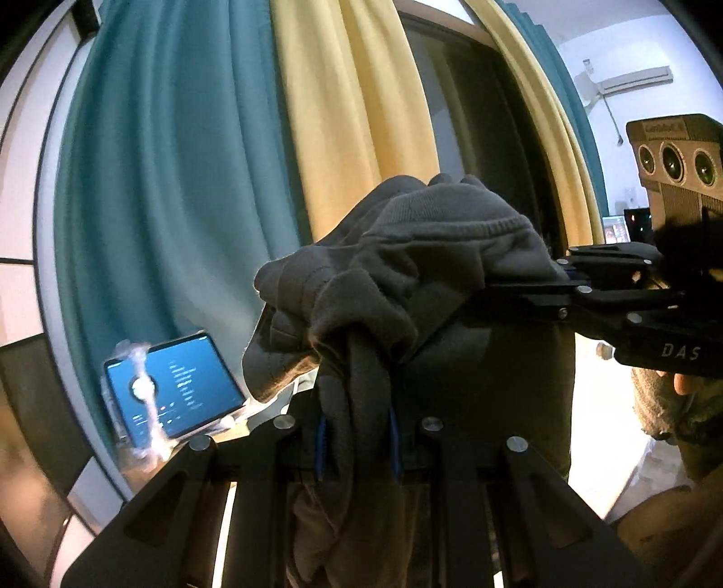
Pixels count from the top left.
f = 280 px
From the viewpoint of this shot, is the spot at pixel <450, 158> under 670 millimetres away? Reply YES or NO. NO
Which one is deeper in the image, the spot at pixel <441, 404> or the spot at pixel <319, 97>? The spot at pixel <319, 97>
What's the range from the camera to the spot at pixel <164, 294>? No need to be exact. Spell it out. Four hundred forty millimetres
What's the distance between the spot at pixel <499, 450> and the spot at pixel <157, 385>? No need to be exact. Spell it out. Four hundred seventy-two millimetres
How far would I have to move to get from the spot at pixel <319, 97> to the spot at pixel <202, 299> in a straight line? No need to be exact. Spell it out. Four hundred ninety-four millimetres
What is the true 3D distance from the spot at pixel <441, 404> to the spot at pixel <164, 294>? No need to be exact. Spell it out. Five hundred thirty millimetres
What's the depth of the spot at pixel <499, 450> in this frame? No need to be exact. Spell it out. Sixty-four millimetres
